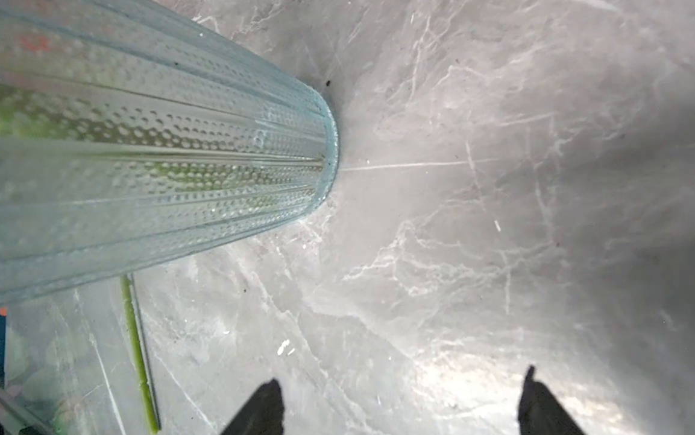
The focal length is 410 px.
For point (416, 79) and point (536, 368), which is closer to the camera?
point (536, 368)

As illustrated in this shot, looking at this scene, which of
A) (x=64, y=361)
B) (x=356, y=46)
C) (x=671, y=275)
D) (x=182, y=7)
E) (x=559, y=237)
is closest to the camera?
(x=671, y=275)

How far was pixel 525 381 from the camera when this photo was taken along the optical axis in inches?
5.43

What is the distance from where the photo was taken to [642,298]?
0.11 meters

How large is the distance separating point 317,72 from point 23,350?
591 mm

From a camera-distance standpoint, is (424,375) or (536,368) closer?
(536,368)

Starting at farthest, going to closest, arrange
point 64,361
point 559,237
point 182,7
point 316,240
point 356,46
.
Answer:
point 64,361
point 182,7
point 316,240
point 356,46
point 559,237

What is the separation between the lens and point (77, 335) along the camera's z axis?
450 millimetres

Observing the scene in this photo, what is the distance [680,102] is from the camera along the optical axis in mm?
102

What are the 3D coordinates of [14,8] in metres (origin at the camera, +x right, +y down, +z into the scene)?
(-0.072, -0.043, 0.095)

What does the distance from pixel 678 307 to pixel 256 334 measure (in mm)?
200

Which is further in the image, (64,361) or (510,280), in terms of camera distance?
(64,361)

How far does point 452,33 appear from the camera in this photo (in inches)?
5.87

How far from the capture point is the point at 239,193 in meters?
0.15

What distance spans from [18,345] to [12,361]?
40mm

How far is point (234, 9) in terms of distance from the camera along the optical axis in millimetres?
251

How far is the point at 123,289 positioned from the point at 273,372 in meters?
0.20

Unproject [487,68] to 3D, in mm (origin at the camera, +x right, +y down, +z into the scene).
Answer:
(52, -51, 140)

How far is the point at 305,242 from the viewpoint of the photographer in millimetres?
213

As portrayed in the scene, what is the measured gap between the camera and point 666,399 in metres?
0.11

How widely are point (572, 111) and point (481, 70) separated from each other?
0.04m

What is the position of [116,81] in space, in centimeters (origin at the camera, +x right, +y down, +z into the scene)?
(-5.9, -3.4, 11.1)

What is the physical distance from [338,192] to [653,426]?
14.0 cm
